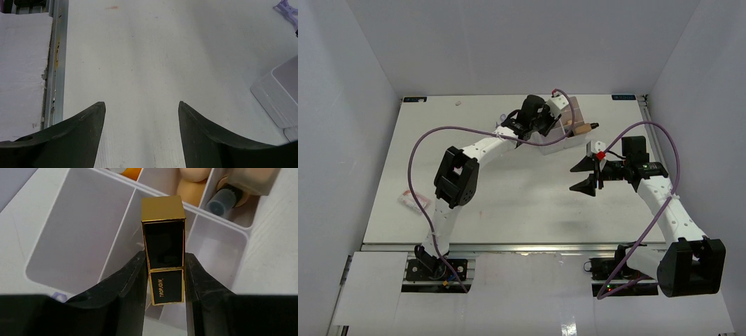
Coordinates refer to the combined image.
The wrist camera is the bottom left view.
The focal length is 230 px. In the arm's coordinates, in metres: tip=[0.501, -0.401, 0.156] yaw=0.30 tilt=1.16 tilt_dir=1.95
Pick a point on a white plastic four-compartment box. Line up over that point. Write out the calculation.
White plastic four-compartment box: pixel (64, 237)
Where the gripper would land: (166, 258)
Offset right in the picture ≈ -0.090 m
Offset up in the picture ≈ 0.021 m
Picture right, in the arm's axes = (cos(yaw), sin(yaw)) = (cos(0.30), sin(0.30)) = (0.955, 0.296)
Picture up, in the arm's axes = (-sin(yaw), cos(yaw)) = (-0.296, 0.955)
Move = offset right × picture right + offset up × picture up = -0.090 × (0.955, 0.296) + 0.021 × (-0.296, 0.955) = (-0.092, -0.007) m
Target = tip + move = (0.501, -0.401) + (-0.092, -0.007) = (0.409, -0.408) m
Distance to move = √((-0.092)² + (-0.007)²) = 0.092 m
Lined up already (within 0.02 m)? 0.092 ≥ 0.02, so no
